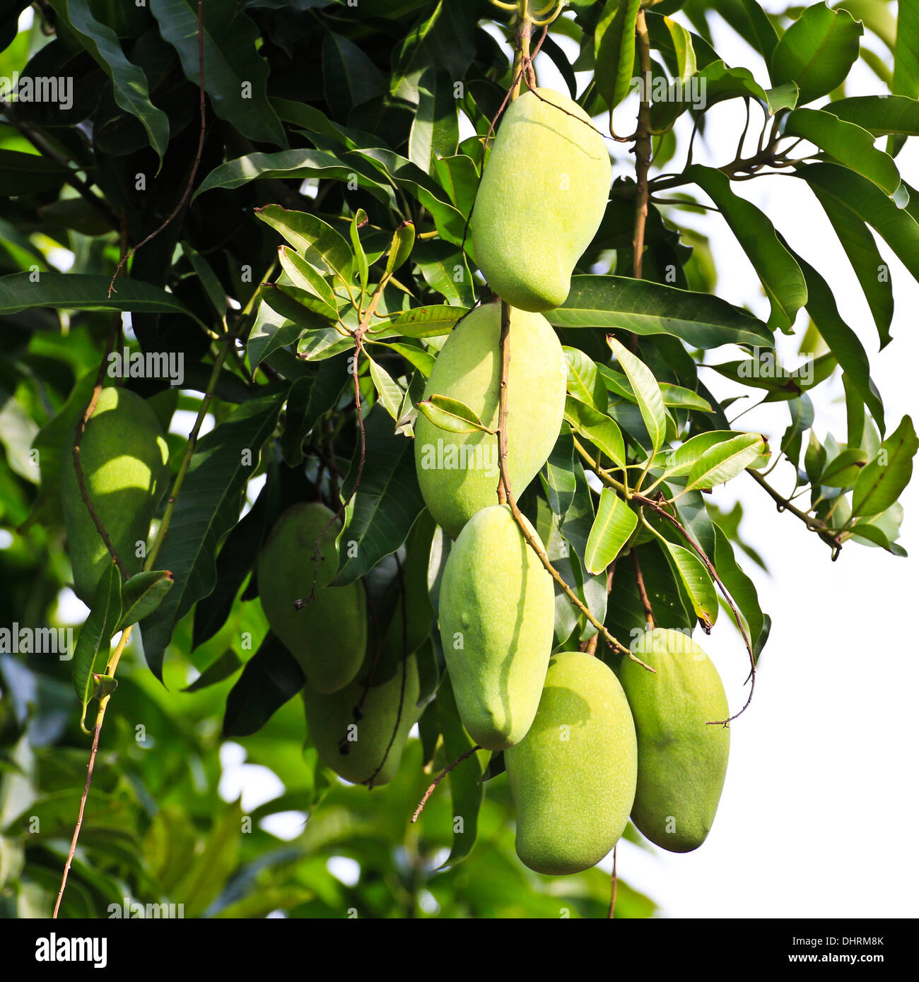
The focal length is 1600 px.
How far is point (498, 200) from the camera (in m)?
0.82
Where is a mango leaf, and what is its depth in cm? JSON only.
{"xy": [208, 515], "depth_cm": 110.2}
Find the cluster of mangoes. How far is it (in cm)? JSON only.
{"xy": [503, 578], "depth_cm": 79.7}
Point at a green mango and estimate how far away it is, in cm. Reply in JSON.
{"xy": [496, 626], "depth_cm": 79.7}
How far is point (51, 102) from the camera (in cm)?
120.3
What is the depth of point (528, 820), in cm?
90.4
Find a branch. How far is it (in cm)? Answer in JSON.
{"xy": [515, 506], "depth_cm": 80.5}
